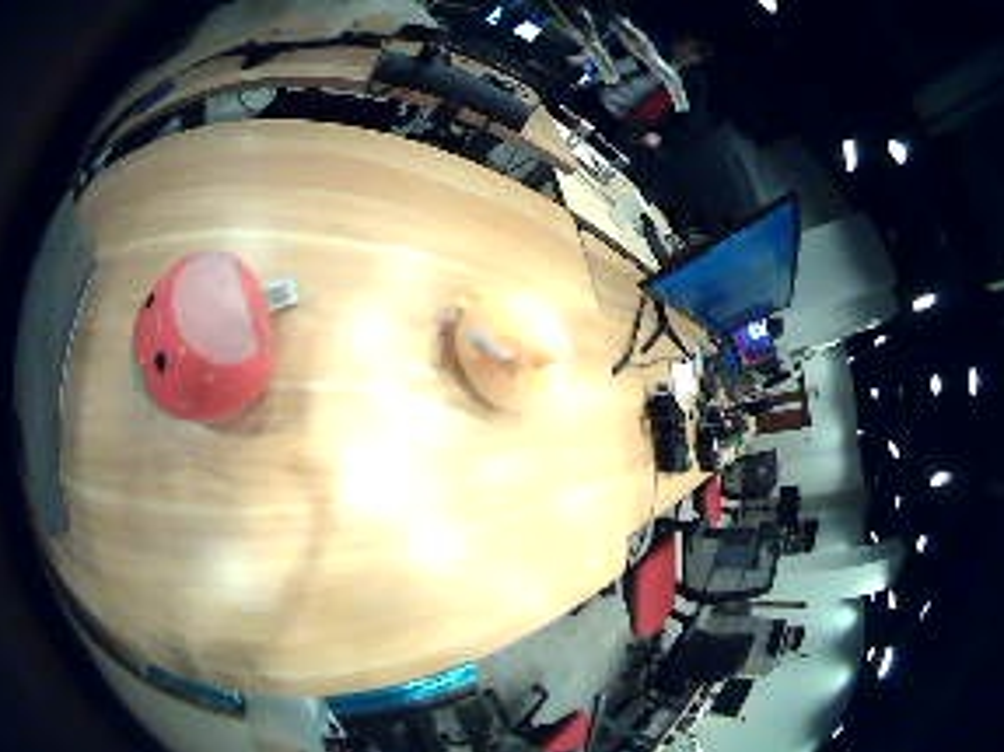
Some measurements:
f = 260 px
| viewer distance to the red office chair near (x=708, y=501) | 139.1 cm |
